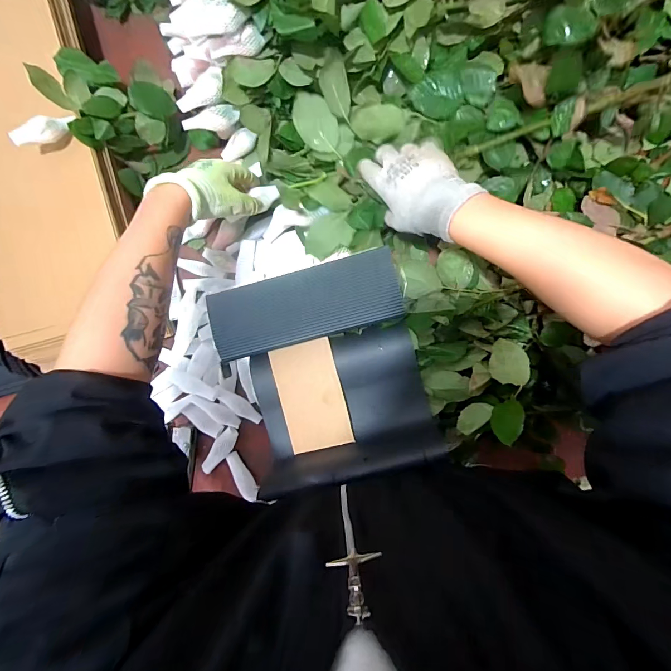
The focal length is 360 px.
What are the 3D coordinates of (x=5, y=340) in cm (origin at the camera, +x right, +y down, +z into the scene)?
(-48.3, 0.7, 53.4)

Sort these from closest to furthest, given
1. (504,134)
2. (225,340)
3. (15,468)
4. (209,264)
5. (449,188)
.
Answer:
(15,468), (449,188), (225,340), (504,134), (209,264)

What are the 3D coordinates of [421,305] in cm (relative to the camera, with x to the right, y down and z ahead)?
(10.9, -3.8, 46.4)

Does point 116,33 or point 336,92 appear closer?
point 336,92

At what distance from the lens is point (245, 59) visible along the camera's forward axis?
0.452m

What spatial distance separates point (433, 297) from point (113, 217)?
459 mm

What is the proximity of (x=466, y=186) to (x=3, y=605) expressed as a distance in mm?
448

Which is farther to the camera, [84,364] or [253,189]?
[253,189]

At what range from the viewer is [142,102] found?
0.505 metres

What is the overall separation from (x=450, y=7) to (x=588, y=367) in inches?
18.45

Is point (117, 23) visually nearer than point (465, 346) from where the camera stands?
No

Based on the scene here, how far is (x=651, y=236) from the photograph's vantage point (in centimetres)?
43.8

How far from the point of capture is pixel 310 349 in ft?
1.508

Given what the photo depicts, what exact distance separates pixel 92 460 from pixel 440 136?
0.479 meters

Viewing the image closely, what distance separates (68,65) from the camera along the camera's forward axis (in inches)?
19.89

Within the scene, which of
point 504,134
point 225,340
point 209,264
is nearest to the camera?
point 225,340

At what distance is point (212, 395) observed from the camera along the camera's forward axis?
1.878 feet

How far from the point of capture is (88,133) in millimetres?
514

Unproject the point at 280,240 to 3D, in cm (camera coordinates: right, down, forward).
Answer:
(-8.4, -14.5, 55.7)

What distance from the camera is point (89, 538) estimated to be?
217mm

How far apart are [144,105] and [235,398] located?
1.436 ft

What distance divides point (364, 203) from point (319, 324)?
0.603ft

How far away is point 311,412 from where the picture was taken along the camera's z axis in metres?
0.465
